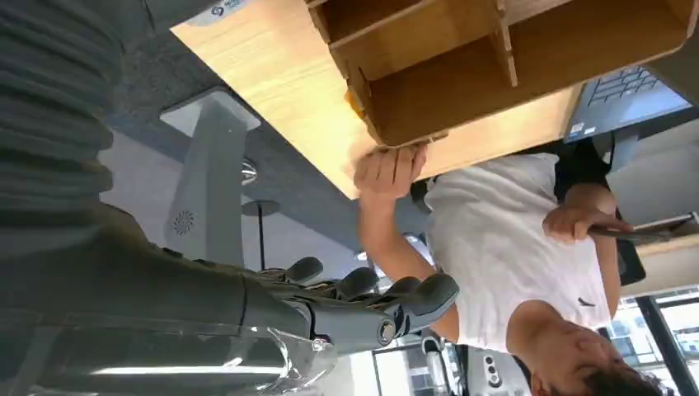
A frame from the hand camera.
Q: Estimate how far from the lens the spot at pixel (530, 205) is. (Unit: metres)
A: 0.754
Q: Which has the larger distance to the camera, the spot at pixel (471, 318) or the spot at pixel (663, 30)?
A: spot at pixel (471, 318)
Q: How much distance separates the camera from the spot at pixel (513, 307) in metres?
A: 0.690
Q: At what distance from the camera does the spot at pixel (462, 370) appear in metres?
A: 1.805
Q: depth of the spot at pixel (522, 17)
(Unit: metres)
A: 0.247
Q: What's the z-distance of the spot at pixel (493, 209) from the camera in metres?
A: 0.757
